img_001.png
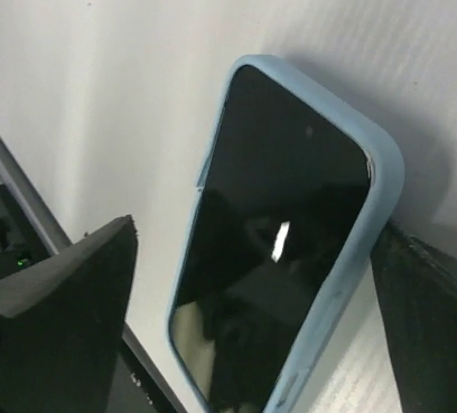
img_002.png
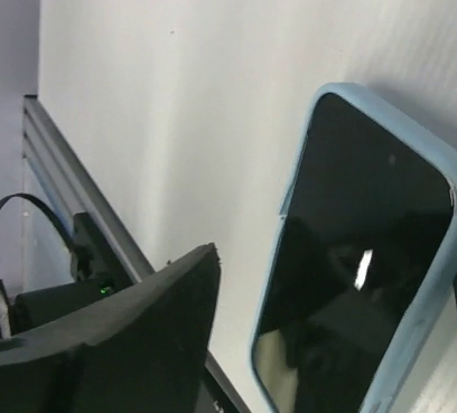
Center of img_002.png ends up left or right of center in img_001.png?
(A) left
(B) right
A
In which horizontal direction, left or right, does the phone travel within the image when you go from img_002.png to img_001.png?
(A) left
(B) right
A
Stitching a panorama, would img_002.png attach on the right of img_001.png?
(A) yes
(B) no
B
